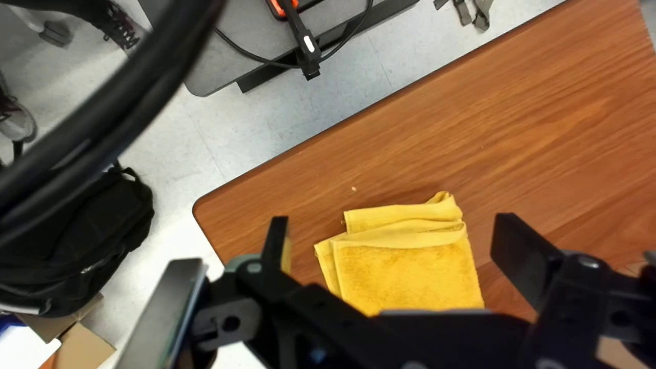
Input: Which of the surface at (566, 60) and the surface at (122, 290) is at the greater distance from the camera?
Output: the surface at (122, 290)
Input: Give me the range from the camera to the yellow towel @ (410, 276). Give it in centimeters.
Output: approx. 48.3 centimeters
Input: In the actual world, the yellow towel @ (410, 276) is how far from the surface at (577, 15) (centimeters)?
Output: approx. 36.7 centimeters
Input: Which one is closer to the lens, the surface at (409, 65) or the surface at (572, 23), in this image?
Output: the surface at (572, 23)
